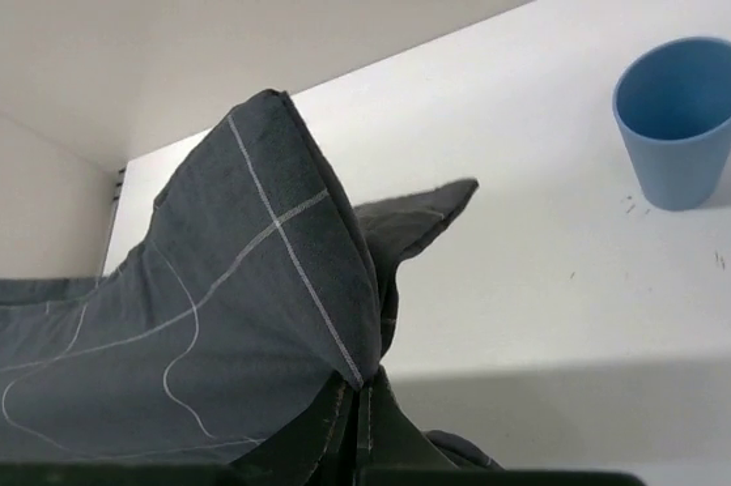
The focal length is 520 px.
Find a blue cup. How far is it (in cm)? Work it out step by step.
Pixel: (681, 98)
Edge pixels: (643, 194), (705, 37)
Span in the image = √((705 − 643)² + (194 − 37)²) = 169 px
True span ≈ 12.3 cm
Depth = focal length × true span ÷ span in the image = 520 × 12.3 ÷ 169 = 37.8 cm
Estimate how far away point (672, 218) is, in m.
0.451
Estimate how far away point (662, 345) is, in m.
0.425
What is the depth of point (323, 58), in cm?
70.7
